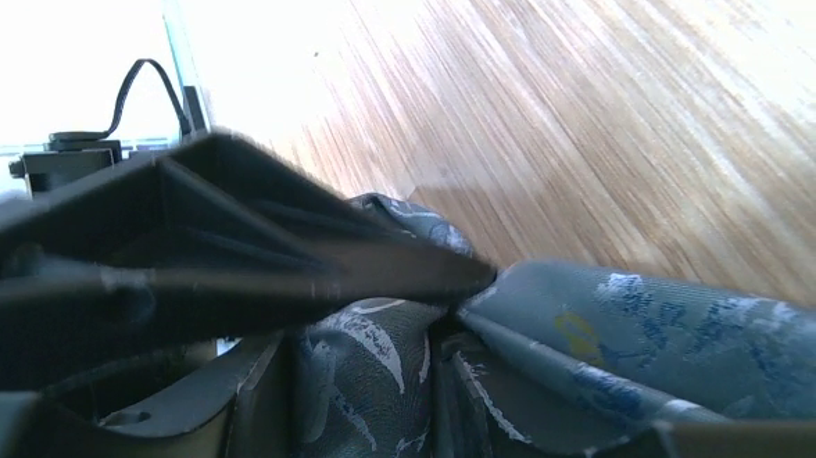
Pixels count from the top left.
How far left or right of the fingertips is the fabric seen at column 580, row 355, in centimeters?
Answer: Right: 3.9 cm
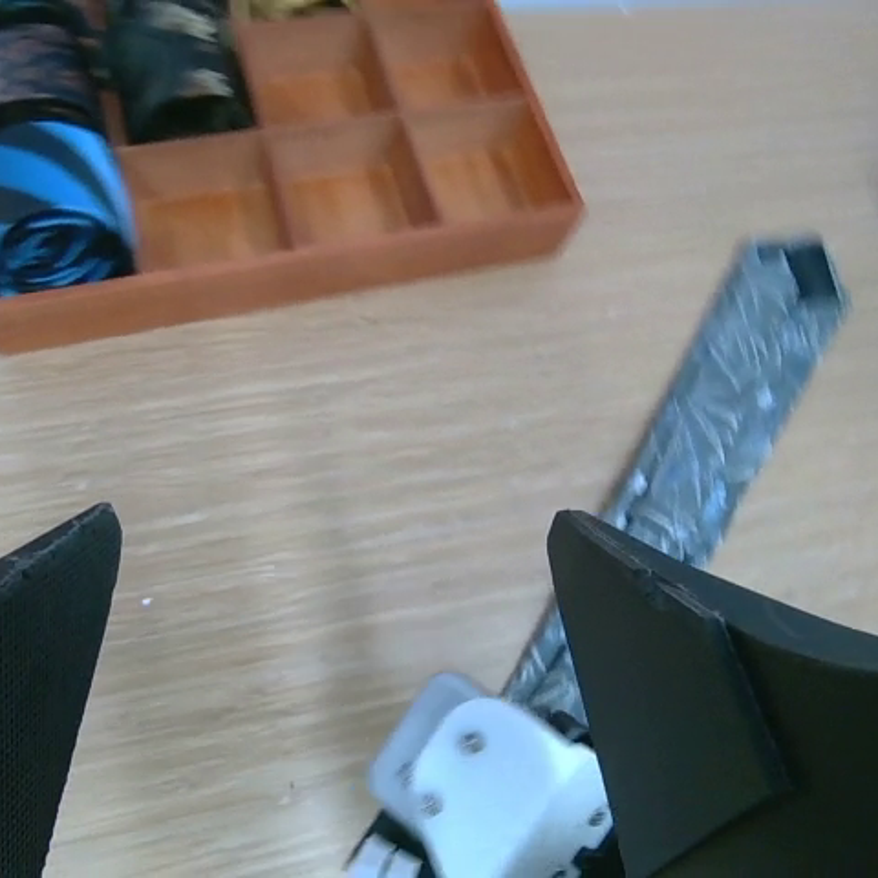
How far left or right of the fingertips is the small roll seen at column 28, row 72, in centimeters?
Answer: Left: 17.0 cm
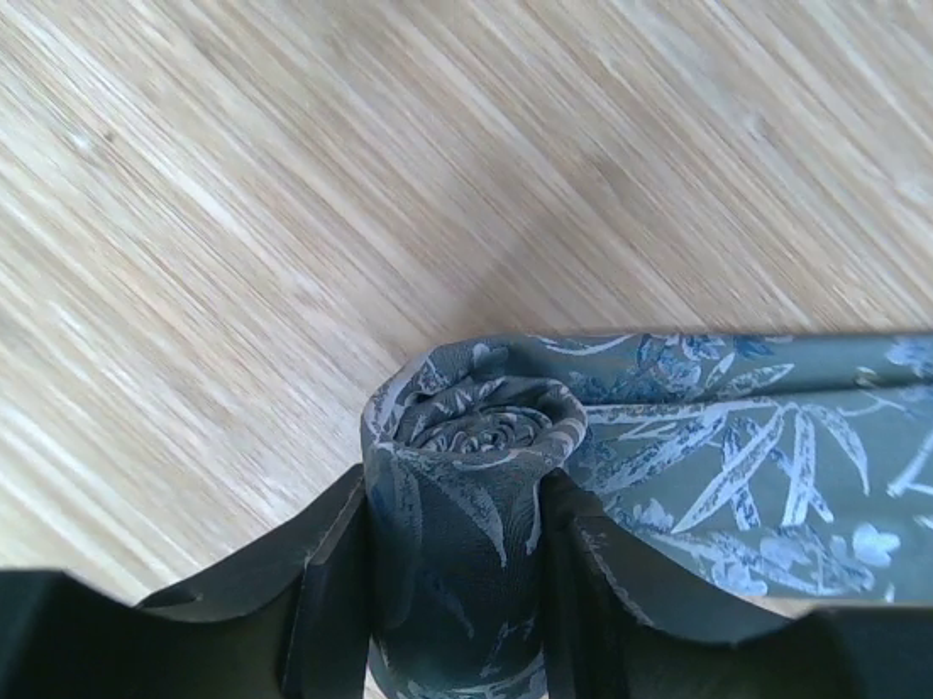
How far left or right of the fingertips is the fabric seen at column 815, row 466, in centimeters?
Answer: Right: 9.1 cm
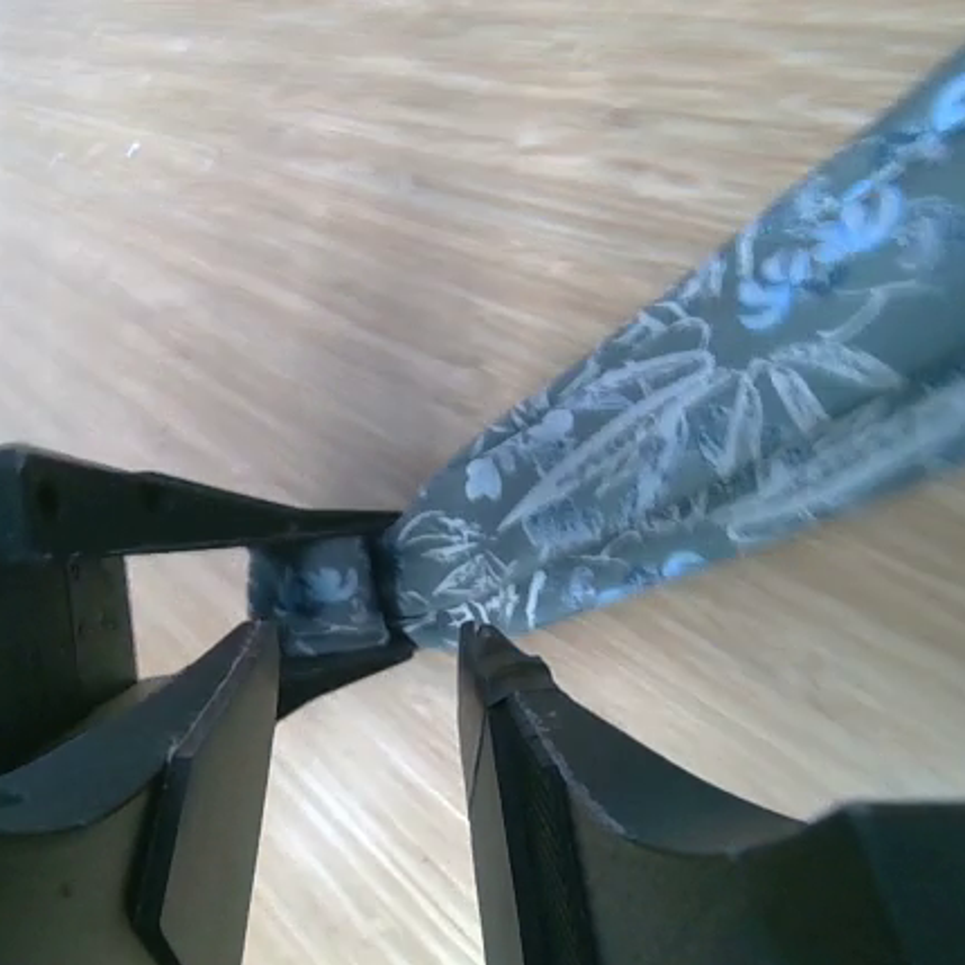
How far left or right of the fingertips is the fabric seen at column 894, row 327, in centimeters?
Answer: Right: 8.6 cm
